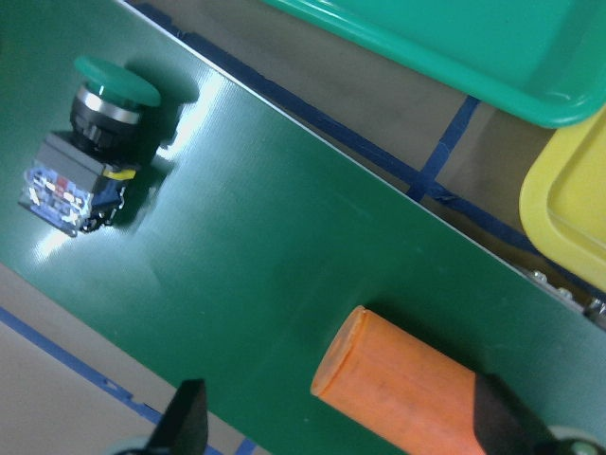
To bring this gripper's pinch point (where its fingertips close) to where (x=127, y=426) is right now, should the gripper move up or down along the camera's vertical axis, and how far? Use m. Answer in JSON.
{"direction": "down", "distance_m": 0.086}

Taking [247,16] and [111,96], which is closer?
[111,96]

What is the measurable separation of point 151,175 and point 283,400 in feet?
0.43

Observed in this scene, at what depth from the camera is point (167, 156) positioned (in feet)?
0.72

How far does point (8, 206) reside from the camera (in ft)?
0.76

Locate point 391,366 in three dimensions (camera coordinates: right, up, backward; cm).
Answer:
(3.6, -5.8, -18.4)

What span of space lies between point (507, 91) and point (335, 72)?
0.328ft

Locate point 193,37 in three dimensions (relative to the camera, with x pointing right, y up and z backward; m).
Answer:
(-0.071, 0.121, -0.281)

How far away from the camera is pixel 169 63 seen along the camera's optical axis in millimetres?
213

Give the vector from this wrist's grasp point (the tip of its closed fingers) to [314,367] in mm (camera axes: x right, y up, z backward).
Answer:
(-7, -13, -61)

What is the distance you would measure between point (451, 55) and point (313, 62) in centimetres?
8.2

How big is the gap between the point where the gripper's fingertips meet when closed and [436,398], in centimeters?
5.0

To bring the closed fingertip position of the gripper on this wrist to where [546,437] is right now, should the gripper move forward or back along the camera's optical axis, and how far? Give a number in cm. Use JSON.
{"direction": "back", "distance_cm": 5.0}

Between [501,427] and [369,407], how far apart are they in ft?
0.23

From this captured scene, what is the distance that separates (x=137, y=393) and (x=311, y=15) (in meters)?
0.28

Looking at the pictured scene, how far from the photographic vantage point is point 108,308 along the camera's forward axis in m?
0.23

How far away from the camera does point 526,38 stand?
9.91 inches

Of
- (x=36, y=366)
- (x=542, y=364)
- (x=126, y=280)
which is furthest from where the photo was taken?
(x=36, y=366)

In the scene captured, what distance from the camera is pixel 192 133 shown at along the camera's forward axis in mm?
215

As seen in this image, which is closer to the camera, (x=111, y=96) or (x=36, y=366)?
(x=111, y=96)

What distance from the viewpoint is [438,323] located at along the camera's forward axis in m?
0.21

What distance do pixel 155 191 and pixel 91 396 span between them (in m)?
0.19

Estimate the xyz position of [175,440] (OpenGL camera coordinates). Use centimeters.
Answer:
(-3.3, -5.4, -11.1)

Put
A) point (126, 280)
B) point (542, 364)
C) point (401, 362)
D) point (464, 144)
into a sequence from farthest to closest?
point (464, 144) → point (126, 280) → point (542, 364) → point (401, 362)

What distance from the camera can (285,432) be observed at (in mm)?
227

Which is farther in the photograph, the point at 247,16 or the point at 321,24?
the point at 247,16

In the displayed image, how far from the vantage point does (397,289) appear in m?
0.21
